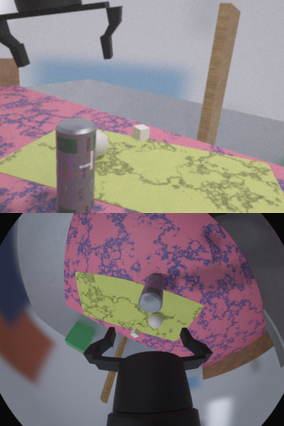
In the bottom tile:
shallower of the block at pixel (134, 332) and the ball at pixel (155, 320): ball
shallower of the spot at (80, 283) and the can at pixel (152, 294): can at pixel (152, 294)
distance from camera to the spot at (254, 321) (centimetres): 29
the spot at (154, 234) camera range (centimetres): 20
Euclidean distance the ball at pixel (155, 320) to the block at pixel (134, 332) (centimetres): 15
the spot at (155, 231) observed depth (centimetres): 19
